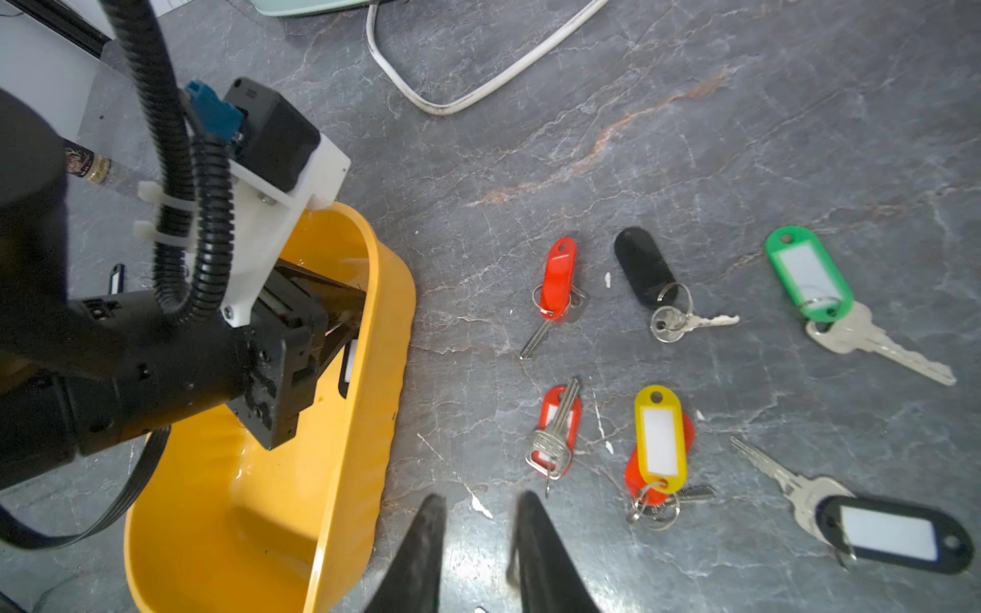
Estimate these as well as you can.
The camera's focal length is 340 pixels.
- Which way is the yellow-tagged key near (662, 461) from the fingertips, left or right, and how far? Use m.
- Right by 0.091 m.
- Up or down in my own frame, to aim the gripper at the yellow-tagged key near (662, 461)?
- Down.
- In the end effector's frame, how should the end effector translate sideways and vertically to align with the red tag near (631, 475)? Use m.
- Right by 0.079 m / down by 0.069 m.
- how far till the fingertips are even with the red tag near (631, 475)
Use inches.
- Approximately 2.5 in.
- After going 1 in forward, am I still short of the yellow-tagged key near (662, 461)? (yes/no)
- Yes.
